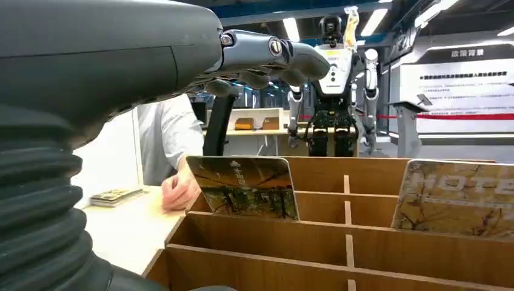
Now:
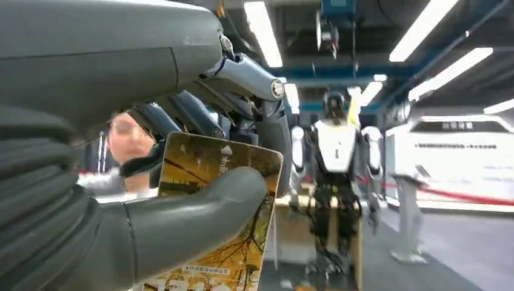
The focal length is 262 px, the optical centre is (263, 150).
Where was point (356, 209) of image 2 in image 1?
[353, 132]
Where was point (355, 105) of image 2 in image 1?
[352, 24]
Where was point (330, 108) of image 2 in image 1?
[327, 31]
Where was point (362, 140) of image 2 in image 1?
[358, 62]
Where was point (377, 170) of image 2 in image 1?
[373, 90]
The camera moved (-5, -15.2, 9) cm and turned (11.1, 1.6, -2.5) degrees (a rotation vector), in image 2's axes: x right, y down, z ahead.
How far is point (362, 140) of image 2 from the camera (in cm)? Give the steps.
Match in image 1: (358, 62)
Lens distortion: small
Without the rotation = (358, 62) rotated by (-11.1, -1.6, 2.5) degrees = (348, 120)
Parallax in y = 120 - 140 = -20 px
Pixels from centre = 120 - 150 = -30 px
Depth = (focal length * move down - pixels from centre * move ahead) / parallax = (262 * (-15.2) - (-30) * 9) / (-20) = (-3982.4 - (-270)) / (-20) = -3712.4 / (-20) = 185.6 cm
